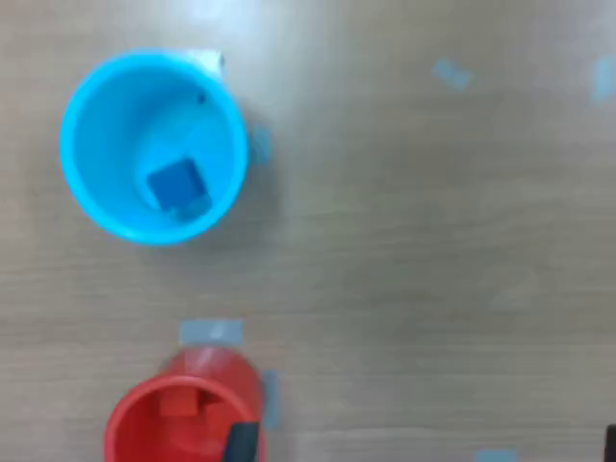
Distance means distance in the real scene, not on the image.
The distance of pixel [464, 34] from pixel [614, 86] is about four inches.
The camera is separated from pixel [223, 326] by sixteen inches.
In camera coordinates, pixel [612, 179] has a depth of fifteen inches.
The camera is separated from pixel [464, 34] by fifteen inches.
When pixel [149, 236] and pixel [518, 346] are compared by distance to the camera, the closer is pixel [149, 236].
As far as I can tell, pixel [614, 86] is fifteen inches from the camera.
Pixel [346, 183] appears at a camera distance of fifteen inches.
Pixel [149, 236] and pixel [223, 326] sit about four inches from each other.
